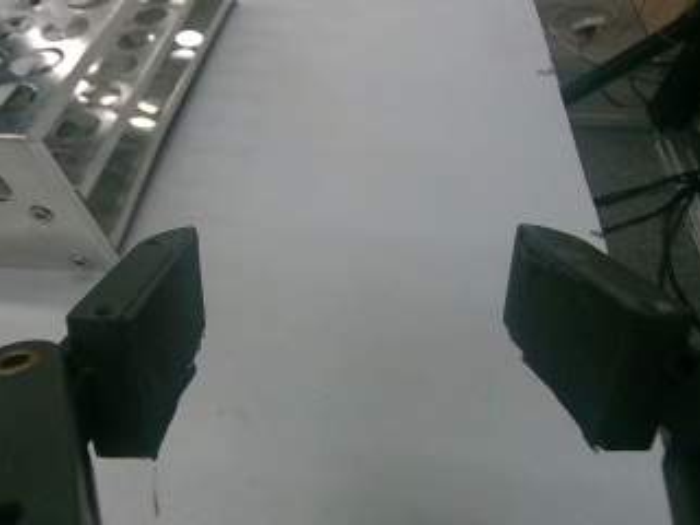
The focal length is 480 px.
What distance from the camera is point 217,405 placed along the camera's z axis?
16.4cm

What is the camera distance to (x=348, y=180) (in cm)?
23.1

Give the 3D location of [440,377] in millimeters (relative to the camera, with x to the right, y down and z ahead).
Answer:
(32, 41, 170)

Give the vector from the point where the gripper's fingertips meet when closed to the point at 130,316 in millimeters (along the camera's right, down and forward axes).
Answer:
(-34, 1, -45)

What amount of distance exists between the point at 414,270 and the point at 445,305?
0.020 meters

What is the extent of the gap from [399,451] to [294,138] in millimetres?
165

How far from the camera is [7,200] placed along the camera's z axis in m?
0.162

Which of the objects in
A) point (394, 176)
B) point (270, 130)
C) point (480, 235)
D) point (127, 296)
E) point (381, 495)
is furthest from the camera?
point (270, 130)

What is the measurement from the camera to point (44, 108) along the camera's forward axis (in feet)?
0.497

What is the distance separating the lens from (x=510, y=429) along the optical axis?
0.522 ft

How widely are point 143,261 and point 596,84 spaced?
1.428 m

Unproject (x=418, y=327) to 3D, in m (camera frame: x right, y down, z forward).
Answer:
(0.026, 0.024, 0.183)

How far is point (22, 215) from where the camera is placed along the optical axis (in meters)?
0.169

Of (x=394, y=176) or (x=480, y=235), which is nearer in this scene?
(x=480, y=235)

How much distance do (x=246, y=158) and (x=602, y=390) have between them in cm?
20.2

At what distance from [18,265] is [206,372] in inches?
4.12

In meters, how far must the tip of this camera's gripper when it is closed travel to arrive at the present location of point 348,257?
0.091

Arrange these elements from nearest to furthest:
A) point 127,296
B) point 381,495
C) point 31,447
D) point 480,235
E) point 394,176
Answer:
point 31,447 < point 127,296 < point 381,495 < point 480,235 < point 394,176

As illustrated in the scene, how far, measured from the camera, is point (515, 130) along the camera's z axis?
251mm

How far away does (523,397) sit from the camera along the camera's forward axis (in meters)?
0.166

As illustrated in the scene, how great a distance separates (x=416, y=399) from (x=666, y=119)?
143.0cm

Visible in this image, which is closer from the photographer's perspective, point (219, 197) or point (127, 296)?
point (127, 296)

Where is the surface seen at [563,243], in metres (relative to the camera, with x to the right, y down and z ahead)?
(0.040, -0.004, 0.092)

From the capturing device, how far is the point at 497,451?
0.155 metres

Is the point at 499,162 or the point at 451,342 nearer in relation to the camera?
the point at 451,342

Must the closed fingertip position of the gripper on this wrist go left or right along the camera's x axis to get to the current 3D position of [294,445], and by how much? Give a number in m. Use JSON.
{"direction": "left", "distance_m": 0.020}

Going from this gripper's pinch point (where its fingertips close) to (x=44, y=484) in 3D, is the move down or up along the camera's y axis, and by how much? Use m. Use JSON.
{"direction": "down", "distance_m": 0.017}
